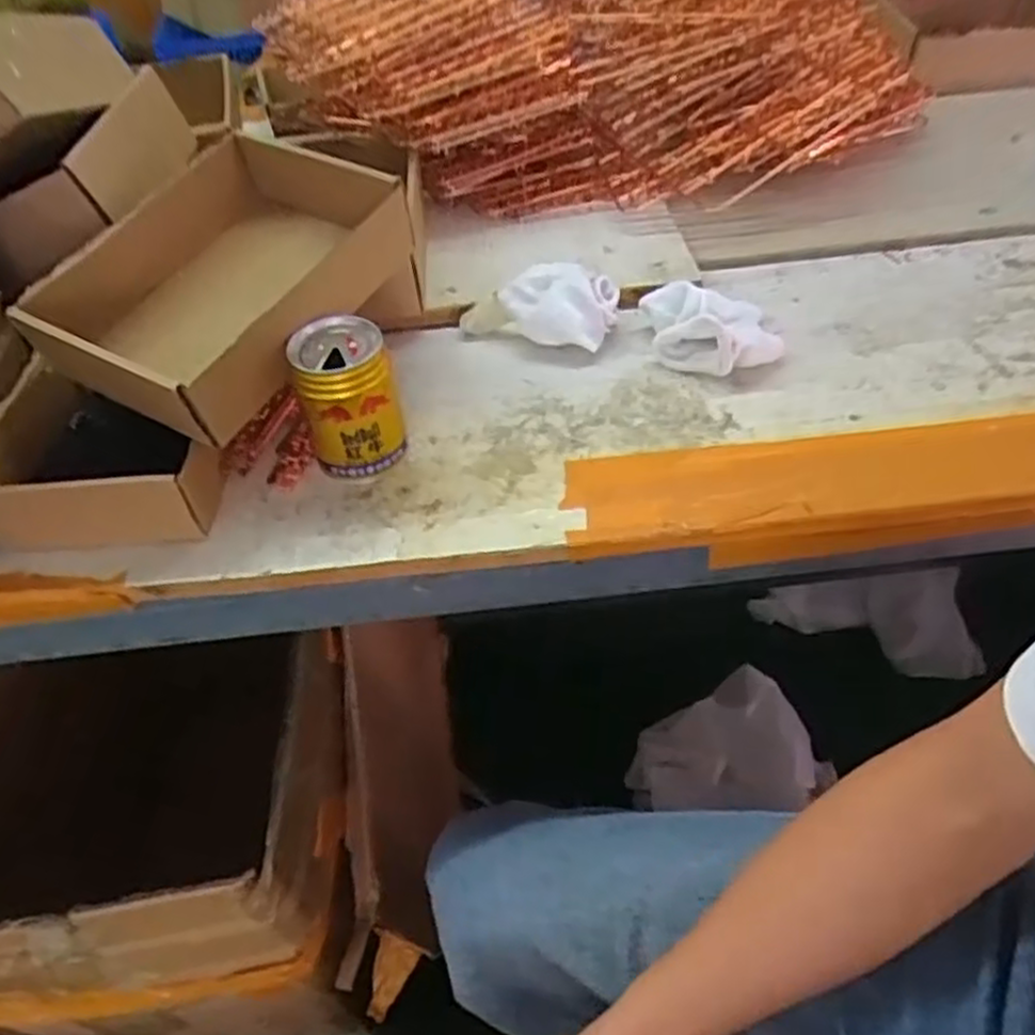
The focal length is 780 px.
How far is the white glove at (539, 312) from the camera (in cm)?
61.6
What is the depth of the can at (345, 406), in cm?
51.9
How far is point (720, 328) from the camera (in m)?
0.582
